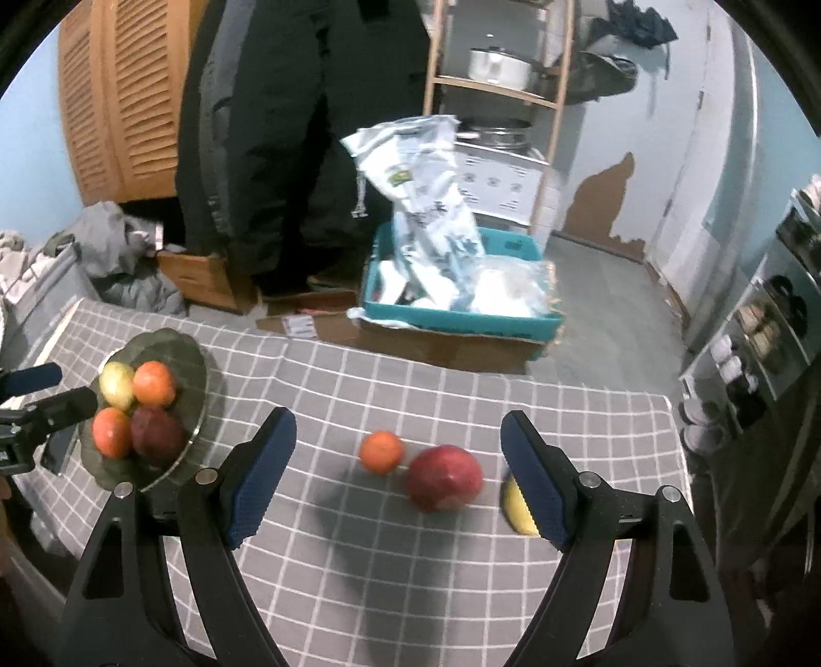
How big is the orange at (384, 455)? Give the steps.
Real size ≈ 4.2 cm
Endpoints: (366, 437), (396, 466)
Apparent size = √((396 − 366)² + (466 − 437)²) = 42 px
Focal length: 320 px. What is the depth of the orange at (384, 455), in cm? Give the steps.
Distance = focal length × real size / apparent size = 320 × 4.2 / 42 = 32.0 cm
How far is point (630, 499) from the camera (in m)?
0.06
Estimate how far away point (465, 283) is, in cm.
55.5
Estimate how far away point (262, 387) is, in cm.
35.3
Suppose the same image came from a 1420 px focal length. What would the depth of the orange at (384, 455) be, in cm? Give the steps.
Distance = focal length × real size / apparent size = 1420 × 4.2 / 42 = 142.0 cm
